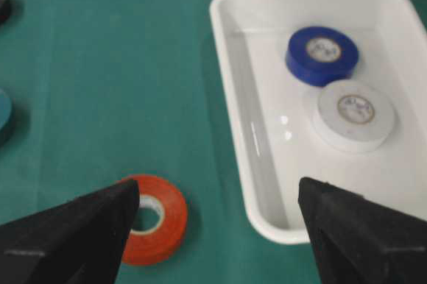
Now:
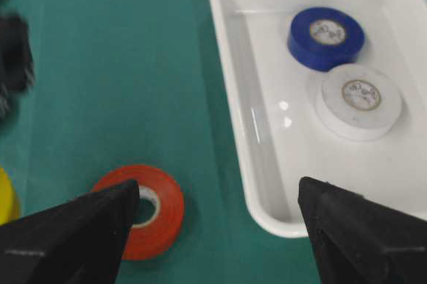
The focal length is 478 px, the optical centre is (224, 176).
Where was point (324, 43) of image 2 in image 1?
[320, 60]
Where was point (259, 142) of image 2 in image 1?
[258, 154]
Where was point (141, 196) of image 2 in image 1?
[146, 204]
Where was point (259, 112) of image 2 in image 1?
[258, 126]
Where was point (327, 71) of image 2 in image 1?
[322, 87]
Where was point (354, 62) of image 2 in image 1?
[348, 78]
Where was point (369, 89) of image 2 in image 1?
[364, 103]
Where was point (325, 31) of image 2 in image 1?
[321, 49]
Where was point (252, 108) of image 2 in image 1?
[252, 122]
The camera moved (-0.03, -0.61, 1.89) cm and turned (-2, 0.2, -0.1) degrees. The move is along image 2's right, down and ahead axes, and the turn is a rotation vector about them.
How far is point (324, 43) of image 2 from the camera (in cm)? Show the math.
Same point in image 1: (320, 60)
Lens distortion: small
With the camera's turn undone = (320, 60) rotated by (2, -0.2, 0.1) degrees = (319, 42)
Shift in x = 319 - 324 = -5 px, too small to triangulate
Depth by eye ≈ 47.2 cm
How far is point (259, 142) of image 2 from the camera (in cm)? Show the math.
Same point in image 1: (258, 154)
Lens distortion: small
With the camera's turn undone = (258, 154) rotated by (2, -0.2, 0.1) degrees = (256, 137)
Shift in y = 137 - 142 = -5 px, too small to triangulate
Depth by eye ≈ 42.9 cm
